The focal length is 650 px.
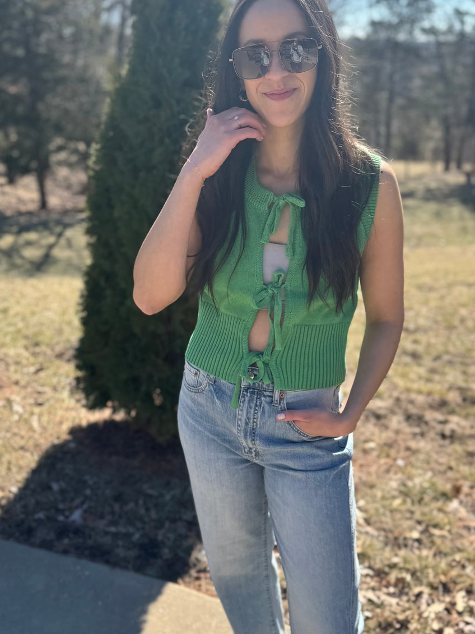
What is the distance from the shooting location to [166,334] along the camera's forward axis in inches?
142

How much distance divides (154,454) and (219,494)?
216cm

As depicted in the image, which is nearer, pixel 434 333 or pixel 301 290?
pixel 301 290

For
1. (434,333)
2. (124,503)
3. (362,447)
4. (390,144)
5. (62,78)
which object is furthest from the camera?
(390,144)

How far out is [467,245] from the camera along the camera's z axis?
15271 mm

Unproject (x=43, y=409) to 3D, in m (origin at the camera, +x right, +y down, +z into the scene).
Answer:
(-1.36, 0.65, 4.54)

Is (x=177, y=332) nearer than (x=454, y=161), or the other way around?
(x=177, y=332)

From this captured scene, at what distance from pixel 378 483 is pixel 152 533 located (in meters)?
1.37

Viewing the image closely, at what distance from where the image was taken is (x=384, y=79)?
29603 millimetres

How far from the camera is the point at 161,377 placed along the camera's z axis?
368 cm

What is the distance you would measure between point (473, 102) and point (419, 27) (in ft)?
12.0

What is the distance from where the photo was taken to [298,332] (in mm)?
1798

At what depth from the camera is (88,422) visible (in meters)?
4.33

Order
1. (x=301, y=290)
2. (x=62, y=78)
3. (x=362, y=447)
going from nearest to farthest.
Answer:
(x=301, y=290), (x=362, y=447), (x=62, y=78)

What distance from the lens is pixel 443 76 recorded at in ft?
88.0

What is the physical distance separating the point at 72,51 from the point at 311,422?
749 inches

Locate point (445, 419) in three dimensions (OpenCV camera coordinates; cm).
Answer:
(150, 73, 467)

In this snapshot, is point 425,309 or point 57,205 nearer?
point 425,309

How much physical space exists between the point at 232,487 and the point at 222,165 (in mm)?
930

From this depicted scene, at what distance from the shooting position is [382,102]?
34262 mm

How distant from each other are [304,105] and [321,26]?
0.21 meters

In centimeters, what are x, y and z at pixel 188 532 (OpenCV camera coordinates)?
(-25, 108, 324)

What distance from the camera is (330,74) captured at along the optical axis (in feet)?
5.96
